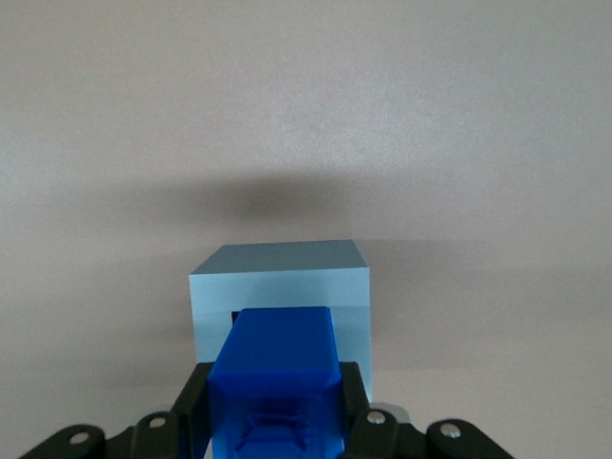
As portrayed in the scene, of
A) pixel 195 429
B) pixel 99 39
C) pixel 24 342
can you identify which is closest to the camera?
pixel 195 429

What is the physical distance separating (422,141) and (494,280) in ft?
0.349

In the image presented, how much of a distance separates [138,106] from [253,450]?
221 mm

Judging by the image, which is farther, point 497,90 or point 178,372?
point 178,372

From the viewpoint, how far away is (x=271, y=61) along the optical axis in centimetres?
25.8

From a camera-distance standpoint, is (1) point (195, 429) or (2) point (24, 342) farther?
(2) point (24, 342)

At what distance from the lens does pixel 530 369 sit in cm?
28.3

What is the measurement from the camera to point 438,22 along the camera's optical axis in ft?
0.830

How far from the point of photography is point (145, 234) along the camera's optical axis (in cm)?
27.5

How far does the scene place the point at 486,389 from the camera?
11.23 inches

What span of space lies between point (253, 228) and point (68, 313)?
145mm

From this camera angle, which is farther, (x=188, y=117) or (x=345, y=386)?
(x=188, y=117)

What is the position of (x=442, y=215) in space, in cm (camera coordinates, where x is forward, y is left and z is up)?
(26.9, -9.0, 0.9)

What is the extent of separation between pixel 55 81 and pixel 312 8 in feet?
0.563

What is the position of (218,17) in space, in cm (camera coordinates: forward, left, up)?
(25.5, 5.5, 13.3)

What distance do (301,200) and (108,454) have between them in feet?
0.627

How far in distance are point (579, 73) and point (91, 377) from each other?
38.8 cm

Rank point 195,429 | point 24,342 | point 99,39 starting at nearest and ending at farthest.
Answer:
point 195,429, point 99,39, point 24,342

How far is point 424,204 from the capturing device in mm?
269

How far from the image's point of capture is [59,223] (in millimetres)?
275

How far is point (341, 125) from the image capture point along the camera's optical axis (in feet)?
0.861

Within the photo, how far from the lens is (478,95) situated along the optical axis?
259 mm

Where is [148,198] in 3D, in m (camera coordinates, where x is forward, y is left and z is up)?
(0.271, 0.105, 0.021)
